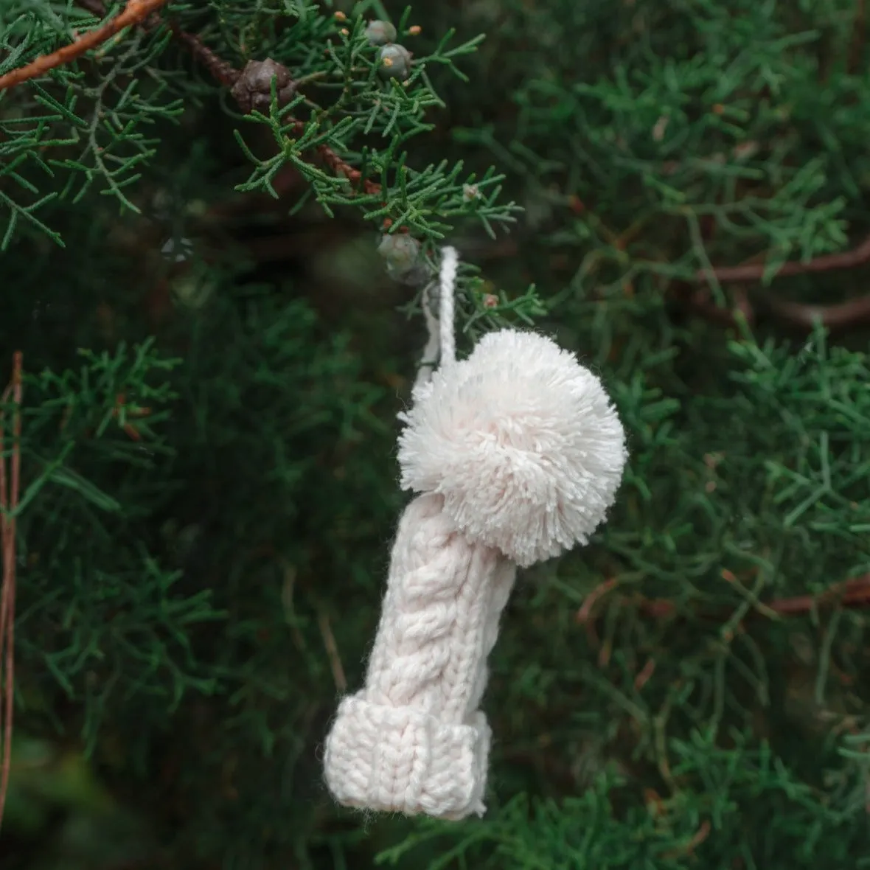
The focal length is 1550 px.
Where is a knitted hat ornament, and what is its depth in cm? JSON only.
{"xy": [463, 557], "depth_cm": 34.7}
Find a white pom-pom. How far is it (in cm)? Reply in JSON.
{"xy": [517, 446], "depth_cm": 34.1}
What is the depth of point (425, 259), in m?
0.359
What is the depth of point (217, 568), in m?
0.467
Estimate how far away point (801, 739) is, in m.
0.465
